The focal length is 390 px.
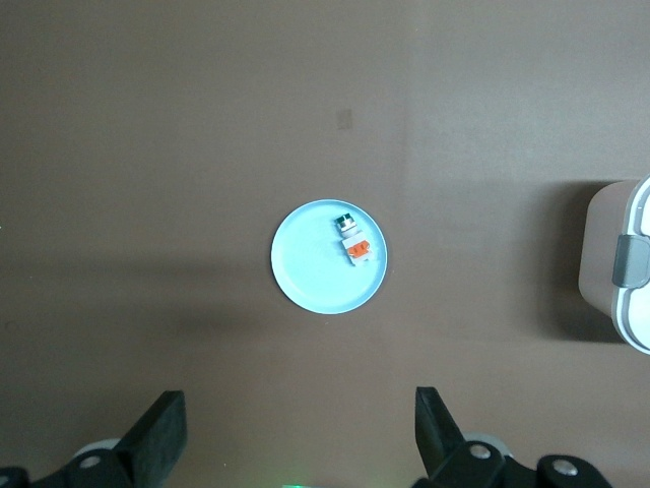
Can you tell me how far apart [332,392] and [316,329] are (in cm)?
11.6

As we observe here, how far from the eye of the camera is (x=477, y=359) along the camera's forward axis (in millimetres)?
649

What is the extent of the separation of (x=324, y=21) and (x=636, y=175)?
523mm

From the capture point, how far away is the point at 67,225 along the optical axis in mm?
654

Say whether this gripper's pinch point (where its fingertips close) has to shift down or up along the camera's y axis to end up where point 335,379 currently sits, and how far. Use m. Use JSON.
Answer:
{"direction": "down", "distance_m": 0.161}

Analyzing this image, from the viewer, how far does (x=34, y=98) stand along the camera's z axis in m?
0.62

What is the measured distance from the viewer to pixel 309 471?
0.70 metres

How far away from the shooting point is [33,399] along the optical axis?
70.8cm

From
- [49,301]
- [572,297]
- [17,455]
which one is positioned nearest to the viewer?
[572,297]

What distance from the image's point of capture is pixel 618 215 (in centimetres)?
49.9

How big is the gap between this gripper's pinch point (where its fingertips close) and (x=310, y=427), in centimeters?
57.9

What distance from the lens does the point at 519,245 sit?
0.62 metres

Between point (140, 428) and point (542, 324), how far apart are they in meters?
0.66

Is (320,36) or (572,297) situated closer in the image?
(320,36)

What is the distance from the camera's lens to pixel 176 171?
0.63 m

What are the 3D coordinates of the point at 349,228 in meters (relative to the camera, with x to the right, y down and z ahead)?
(0.032, -0.030, 0.605)

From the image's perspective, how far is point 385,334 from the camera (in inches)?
25.65

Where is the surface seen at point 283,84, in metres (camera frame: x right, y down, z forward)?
(-0.069, -0.249, 0.599)

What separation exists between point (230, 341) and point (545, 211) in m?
0.55

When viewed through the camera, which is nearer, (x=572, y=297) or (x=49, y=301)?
(x=572, y=297)

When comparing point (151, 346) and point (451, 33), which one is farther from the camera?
point (151, 346)

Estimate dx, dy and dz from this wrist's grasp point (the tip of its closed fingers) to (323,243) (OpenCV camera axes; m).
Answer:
(0.002, -0.070, 0.467)

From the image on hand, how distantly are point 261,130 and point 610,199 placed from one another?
1.664 ft

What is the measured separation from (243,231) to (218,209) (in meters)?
0.05

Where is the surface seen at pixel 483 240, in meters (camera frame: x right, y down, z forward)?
(0.244, -0.012, 0.618)

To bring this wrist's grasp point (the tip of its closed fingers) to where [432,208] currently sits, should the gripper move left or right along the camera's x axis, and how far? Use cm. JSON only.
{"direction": "right", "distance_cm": 17.2}

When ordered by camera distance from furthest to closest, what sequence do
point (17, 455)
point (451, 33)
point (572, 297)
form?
point (17, 455)
point (572, 297)
point (451, 33)
